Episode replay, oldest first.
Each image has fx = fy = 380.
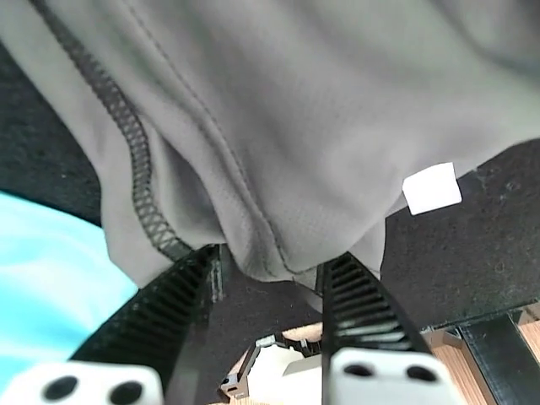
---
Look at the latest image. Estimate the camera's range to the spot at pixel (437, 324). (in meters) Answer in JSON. {"answer_m": 0.201}
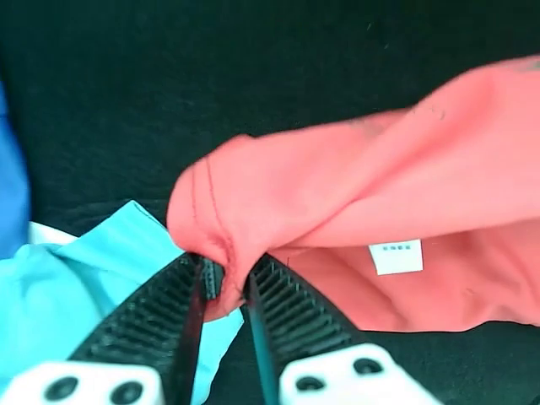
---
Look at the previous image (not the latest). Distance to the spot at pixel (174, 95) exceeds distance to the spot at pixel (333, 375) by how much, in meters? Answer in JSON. {"answer_m": 0.034}
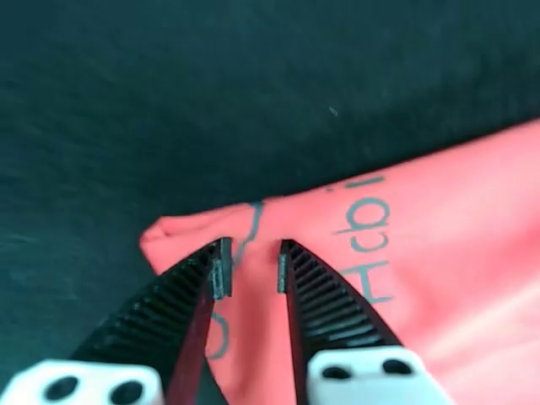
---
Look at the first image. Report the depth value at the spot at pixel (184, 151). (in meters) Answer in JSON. {"answer_m": 0.117}
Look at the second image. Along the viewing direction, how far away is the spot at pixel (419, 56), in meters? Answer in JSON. {"answer_m": 0.191}
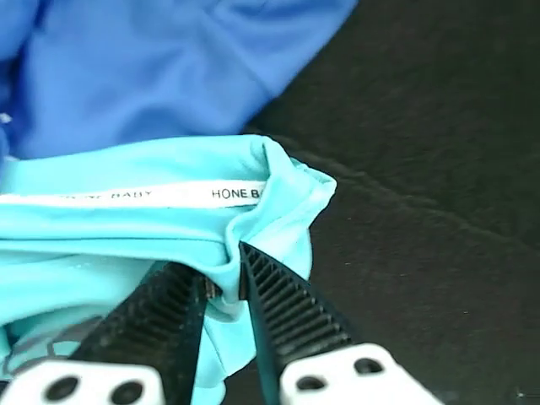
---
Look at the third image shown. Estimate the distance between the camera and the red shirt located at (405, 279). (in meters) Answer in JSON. {"answer_m": 0.145}
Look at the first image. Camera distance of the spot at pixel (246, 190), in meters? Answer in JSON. {"answer_m": 0.124}
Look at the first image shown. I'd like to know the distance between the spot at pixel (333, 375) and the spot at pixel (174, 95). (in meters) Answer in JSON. {"answer_m": 0.082}
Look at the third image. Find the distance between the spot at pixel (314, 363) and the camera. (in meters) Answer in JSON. {"answer_m": 0.079}
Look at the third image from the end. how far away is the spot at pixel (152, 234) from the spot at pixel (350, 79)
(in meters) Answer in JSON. {"answer_m": 0.137}
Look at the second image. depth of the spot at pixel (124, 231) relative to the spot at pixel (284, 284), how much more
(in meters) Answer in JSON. {"answer_m": 0.109}
